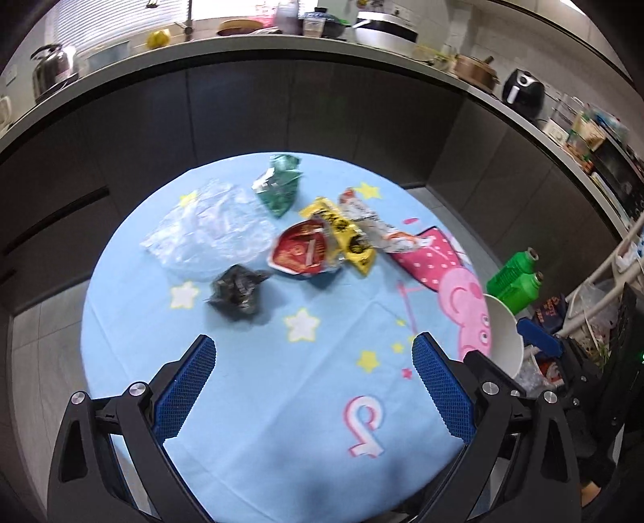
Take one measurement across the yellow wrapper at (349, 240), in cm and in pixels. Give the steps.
True size: about 11.3 cm
Edge pixels: (311, 203), (372, 263)
Apparent size = sqrt((372 - 311)^2 + (263 - 203)^2) = 86 px
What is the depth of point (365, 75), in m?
0.705
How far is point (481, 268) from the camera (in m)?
1.148
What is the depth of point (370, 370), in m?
0.231
